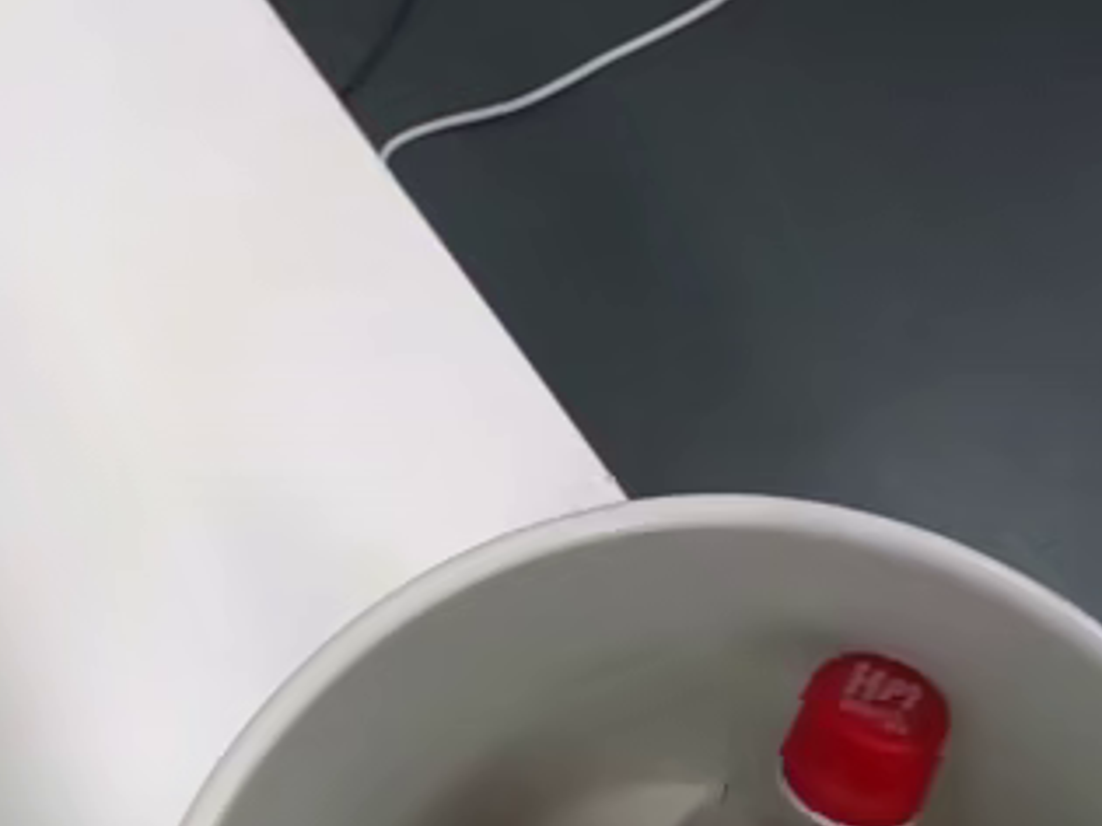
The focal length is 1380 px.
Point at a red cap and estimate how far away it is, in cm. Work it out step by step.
Position in the image: (858, 736)
Opposite edges: (835, 820), (897, 664)
Span in pixels = sqrt((897 - 835)**2 + (820 - 664)**2) = 168 px
Actual span ~ 3.5 cm
Depth = focal length * actual span / span in pixels = 1380 * 3.5 / 168 = 28.8 cm
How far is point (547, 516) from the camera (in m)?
0.495
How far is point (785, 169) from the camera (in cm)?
136.4
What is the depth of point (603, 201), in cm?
136.6
